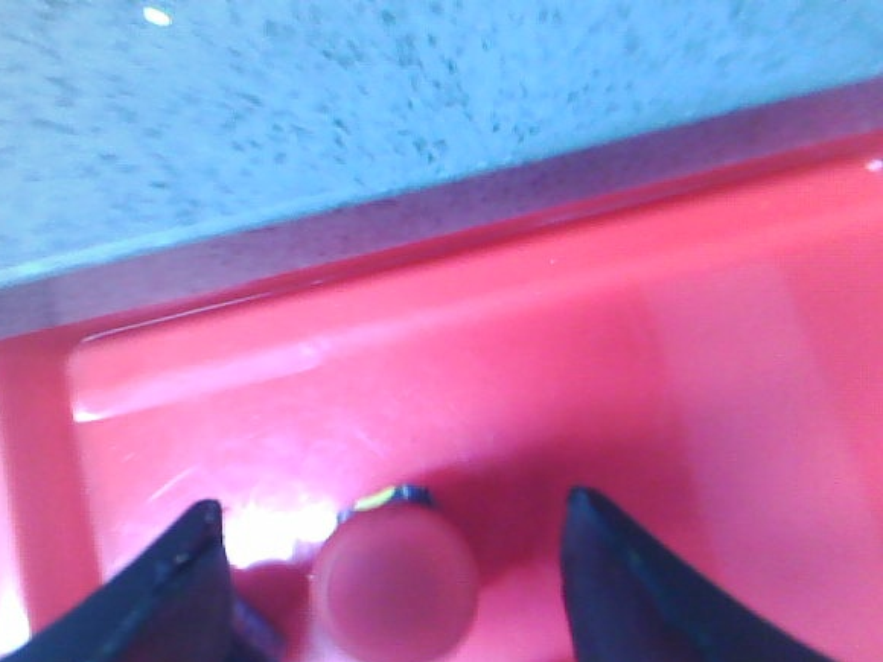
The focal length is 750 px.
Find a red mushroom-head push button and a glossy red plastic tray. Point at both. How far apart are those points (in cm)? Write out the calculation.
Red mushroom-head push button: pixel (393, 591), depth ≈ 16.5 cm
Glossy red plastic tray: pixel (548, 367), depth ≈ 24.7 cm
Offset in the image plane ≈ 7.0 cm
Depth offset = 24.7 − 16.5 = 8.2 cm
Distance = √(offset in the image plane² + depth offset²) = √(7.0² + 8.2²) = 10.8 cm
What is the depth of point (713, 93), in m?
0.159
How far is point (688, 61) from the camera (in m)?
0.160
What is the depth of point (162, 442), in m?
0.250
